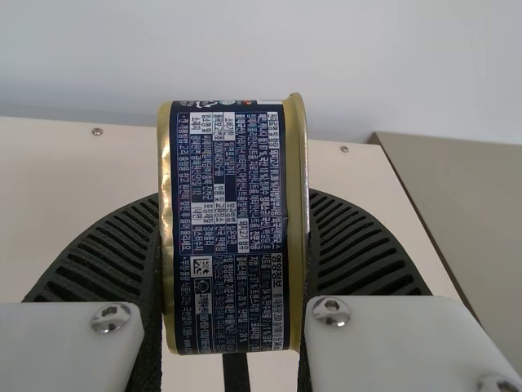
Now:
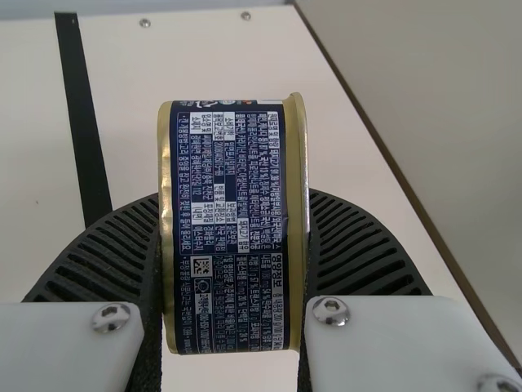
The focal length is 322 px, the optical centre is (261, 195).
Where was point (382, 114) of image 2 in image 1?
[447, 255]
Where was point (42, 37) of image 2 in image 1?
hidden
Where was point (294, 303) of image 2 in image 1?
moved
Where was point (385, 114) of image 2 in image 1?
[450, 256]
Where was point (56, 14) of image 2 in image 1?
hidden
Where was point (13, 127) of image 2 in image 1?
hidden
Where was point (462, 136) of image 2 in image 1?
out of view
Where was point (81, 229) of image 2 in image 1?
hidden
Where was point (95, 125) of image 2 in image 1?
hidden
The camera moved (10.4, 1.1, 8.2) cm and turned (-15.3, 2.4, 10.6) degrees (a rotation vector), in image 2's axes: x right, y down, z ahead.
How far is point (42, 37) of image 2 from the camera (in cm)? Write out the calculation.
Same point in image 1: hidden, so can't triangulate
Estimated depth ≈ 35.1 cm
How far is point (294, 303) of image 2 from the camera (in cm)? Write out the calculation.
Same point in image 1: it moved, so can't triangulate
Estimated depth ≈ 9.4 cm
